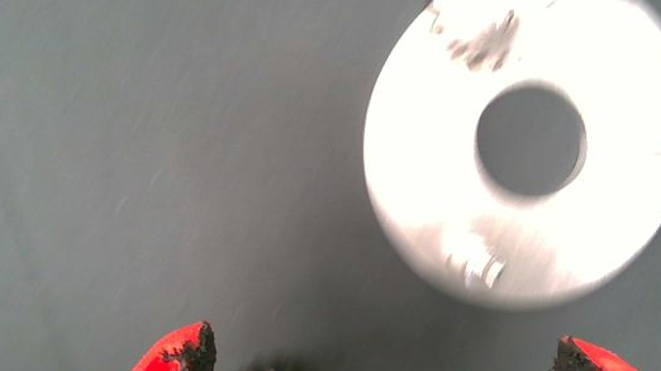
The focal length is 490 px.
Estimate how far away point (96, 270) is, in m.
0.204
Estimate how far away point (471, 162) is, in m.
0.202
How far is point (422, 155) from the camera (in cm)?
20.0
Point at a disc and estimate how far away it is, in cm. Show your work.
Position in the image: (419, 184)
Edge pixels: (395, 45), (660, 224)
Apparent size = √((660 - 395)² + (224 - 45)²) = 320 px
Real size ≈ 13.4 cm
Depth = focal length × real size / apparent size = 490 × 13.4 / 320 = 20.5 cm
